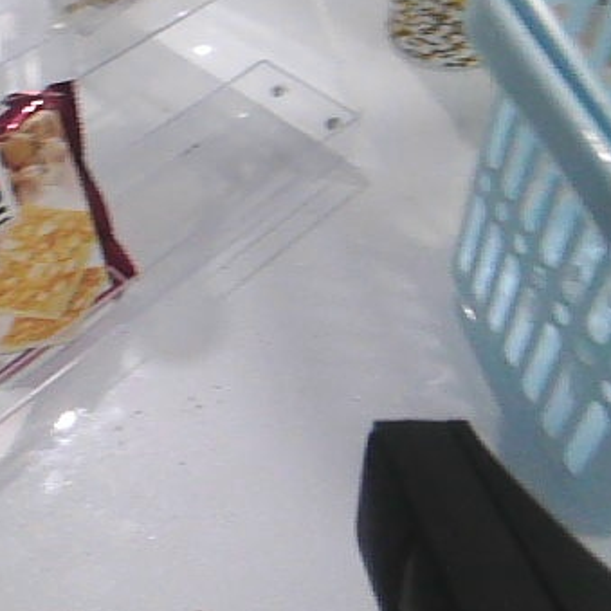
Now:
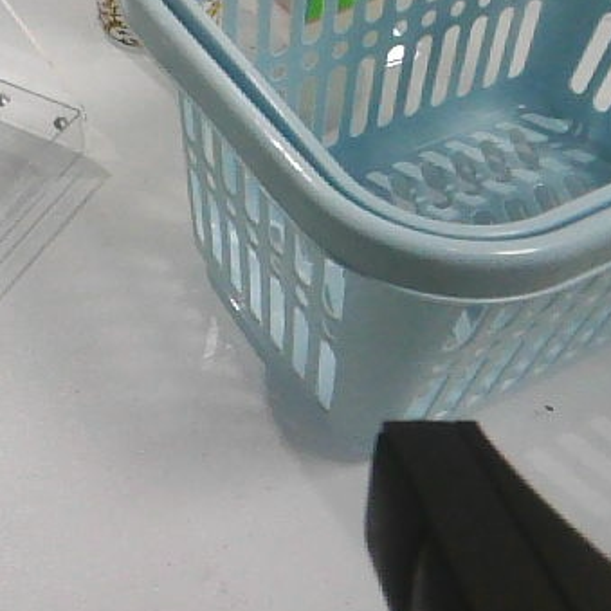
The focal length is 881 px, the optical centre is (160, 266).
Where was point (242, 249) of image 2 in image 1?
[517, 289]
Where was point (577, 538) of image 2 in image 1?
on the gripper
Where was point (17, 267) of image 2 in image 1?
[263, 258]
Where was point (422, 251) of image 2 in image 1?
out of view
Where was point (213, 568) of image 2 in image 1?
hidden
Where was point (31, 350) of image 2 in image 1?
[265, 342]
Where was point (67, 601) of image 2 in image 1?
[265, 597]
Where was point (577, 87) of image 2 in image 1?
out of view
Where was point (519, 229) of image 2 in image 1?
out of view
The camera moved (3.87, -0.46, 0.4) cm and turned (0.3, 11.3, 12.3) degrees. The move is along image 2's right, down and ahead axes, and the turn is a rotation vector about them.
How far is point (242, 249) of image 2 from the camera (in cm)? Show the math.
In image 1: (517, 289)
Lens distortion: small
Without the rotation = (517, 289) rotated by (-0.3, -11.3, -12.3) degrees = (326, 238)
Parallax in x = 326 - 242 = 84 px
Pixels from centre = 326 - 160 = 166 px
Depth = (focal length × move right - pixels from centre × move ahead) / parallax = (881 × 3.87 - 166 × 0.4) / 84 = (3409.47 - 66.4) / 84 = 3343.07 / 84 = 39.8 cm
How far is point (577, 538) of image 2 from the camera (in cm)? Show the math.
In image 1: it moves with the camera, so can't triangulate
Depth by eye ≈ 8.5 cm
